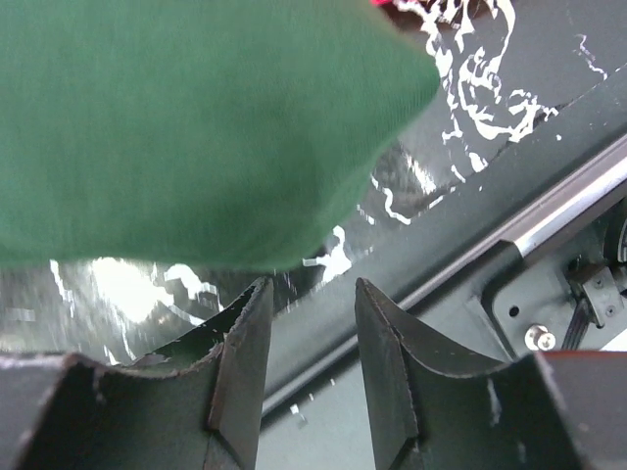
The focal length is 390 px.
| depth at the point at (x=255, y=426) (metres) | 0.110 |
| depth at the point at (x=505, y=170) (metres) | 0.212 |
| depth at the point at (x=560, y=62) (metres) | 0.190 |
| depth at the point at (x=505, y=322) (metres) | 0.194 |
